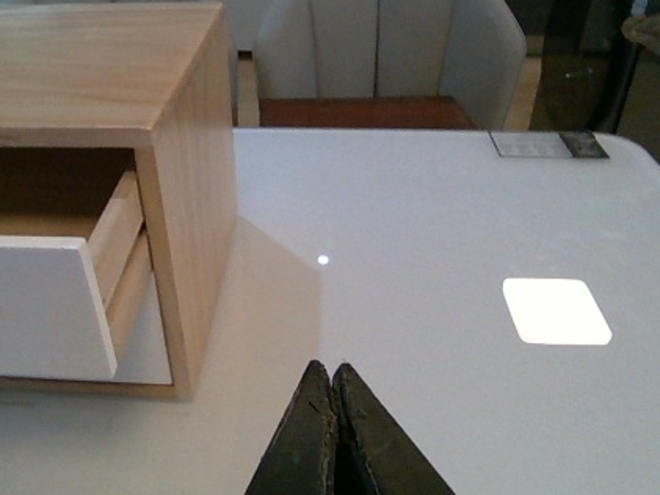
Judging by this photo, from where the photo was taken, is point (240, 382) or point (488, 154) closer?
point (240, 382)

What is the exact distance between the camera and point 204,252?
18.48 inches

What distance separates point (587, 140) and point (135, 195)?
2.277ft

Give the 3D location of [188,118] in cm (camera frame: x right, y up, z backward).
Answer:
(-9.2, 8.4, -39.8)

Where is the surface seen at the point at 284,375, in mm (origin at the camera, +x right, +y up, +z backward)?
(-35, -98, -480)

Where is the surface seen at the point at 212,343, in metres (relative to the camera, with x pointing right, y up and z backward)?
(-0.096, -0.078, -0.503)

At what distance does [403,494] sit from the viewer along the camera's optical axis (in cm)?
7.2

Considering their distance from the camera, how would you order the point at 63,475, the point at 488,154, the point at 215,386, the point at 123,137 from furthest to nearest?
the point at 488,154, the point at 215,386, the point at 63,475, the point at 123,137

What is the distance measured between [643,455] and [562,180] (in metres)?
0.40

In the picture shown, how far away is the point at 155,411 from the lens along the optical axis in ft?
1.44

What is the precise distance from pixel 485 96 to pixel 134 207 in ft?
3.03

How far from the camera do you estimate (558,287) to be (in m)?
0.59

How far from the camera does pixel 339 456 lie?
0.08 metres

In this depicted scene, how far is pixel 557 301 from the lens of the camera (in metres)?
0.58

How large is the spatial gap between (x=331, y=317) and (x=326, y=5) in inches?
30.77

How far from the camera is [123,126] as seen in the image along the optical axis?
0.32 metres

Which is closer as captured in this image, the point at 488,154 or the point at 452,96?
the point at 488,154

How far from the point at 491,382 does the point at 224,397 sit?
204 millimetres

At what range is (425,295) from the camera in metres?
0.58

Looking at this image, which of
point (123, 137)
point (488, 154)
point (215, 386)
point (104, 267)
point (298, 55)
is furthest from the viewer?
point (298, 55)

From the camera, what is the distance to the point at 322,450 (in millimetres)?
78

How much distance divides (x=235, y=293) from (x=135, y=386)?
0.497ft

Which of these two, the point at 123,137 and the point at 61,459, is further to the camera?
the point at 61,459
